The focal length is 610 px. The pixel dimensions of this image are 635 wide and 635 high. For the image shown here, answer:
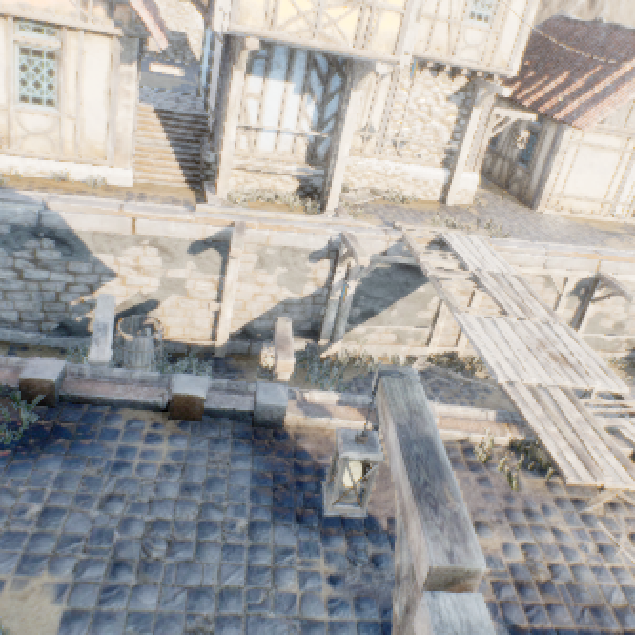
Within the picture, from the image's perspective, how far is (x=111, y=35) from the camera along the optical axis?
41.2 feet

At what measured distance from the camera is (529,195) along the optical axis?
64.6 feet

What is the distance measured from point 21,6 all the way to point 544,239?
13.9m

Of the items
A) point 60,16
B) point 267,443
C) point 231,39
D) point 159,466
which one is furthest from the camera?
point 231,39

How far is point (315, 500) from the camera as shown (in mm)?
6999

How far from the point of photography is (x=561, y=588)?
21.5ft

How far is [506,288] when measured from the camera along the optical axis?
12.5 metres

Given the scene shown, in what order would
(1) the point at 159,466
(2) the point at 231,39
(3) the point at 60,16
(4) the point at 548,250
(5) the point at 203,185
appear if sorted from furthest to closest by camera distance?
(4) the point at 548,250 > (5) the point at 203,185 > (2) the point at 231,39 > (3) the point at 60,16 > (1) the point at 159,466

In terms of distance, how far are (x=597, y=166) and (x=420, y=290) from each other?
8474 millimetres

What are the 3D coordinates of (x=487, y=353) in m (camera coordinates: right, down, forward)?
(2.84, 0.56, 10.09)

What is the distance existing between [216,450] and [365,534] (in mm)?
1964

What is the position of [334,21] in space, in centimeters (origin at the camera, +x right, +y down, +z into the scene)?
(35, -589, 1160)

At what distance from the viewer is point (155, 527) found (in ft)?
20.8

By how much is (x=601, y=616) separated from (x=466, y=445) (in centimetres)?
252

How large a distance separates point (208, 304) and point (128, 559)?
8715mm

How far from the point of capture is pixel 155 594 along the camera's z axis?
18.8 ft

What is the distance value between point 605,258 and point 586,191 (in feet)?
13.3

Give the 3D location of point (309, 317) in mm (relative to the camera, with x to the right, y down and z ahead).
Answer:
(-151, -62, 15148)

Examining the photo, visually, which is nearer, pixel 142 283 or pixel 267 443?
pixel 267 443

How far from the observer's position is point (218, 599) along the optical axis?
228 inches

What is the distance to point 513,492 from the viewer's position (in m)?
7.68

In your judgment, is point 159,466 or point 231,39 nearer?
point 159,466

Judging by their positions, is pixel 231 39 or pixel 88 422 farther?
pixel 231 39
